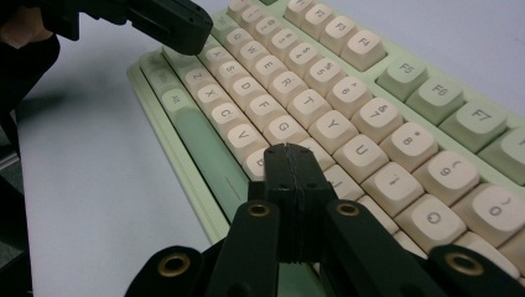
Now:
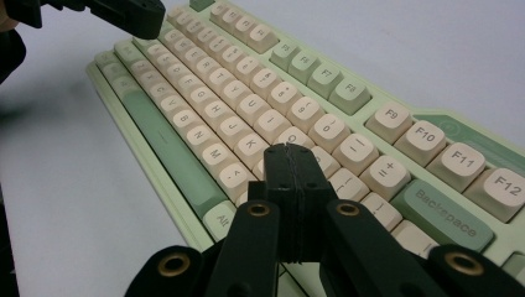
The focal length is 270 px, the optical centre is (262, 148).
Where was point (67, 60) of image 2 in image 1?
[105, 55]
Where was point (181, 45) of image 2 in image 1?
[249, 50]
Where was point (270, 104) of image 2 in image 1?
[387, 153]
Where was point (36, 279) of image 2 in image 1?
out of view
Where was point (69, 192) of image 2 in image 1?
[106, 237]
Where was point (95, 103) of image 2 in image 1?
[137, 114]
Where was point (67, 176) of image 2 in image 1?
[103, 213]
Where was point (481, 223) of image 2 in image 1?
out of view
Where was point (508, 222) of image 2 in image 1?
out of view
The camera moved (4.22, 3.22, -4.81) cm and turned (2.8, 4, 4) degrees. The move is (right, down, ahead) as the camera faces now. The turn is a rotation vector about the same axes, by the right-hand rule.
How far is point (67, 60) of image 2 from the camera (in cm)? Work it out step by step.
Match in image 1: (105, 55)
Lens distortion: small
Without the rotation = (105, 55) rotated by (-2.8, -4, -4) degrees = (75, 78)
Disparity in y = 78 - 60 = 18 px
Pixels from centre = 78 - 148 = -70 px
Depth = (focal length * move down - pixels from centre * move ahead) / disparity = (270 * 3.22 - (-70) * (-4.81)) / 18 = (869.4 - 336.7) / 18 = 532.7 / 18 = 29.6 cm
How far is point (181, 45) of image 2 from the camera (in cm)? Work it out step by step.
Match in image 1: (249, 50)
Lens distortion: small
Without the rotation = (249, 50) rotated by (-2.8, -4, -4) degrees = (224, 66)
Disparity in x = 224 - 181 = 43 px
Pixels from centre = 224 - 262 = -38 px
Depth = (focal length * move right - pixels from centre * move ahead) / disparity = (270 * 4.22 - (-38) * (-4.81)) / 43 = (1139.4 - 182.78) / 43 = 956.62 / 43 = 22.2 cm
